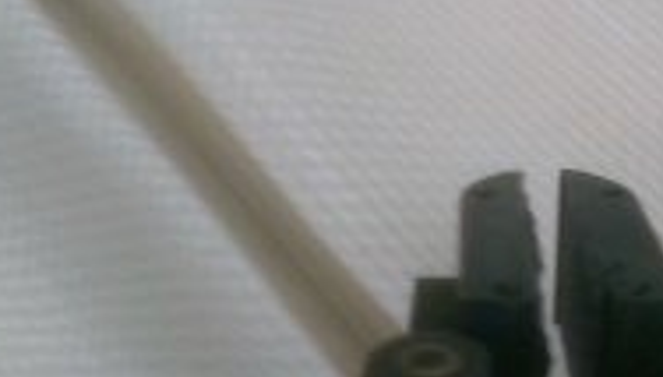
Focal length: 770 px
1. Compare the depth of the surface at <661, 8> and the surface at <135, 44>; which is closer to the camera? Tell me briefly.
The surface at <661, 8> is in front.
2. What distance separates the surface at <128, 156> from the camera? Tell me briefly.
Roughly 17.9 centimeters.
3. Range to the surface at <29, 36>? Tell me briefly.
The depth is 19.7 centimeters.
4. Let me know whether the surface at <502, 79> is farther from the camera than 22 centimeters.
no
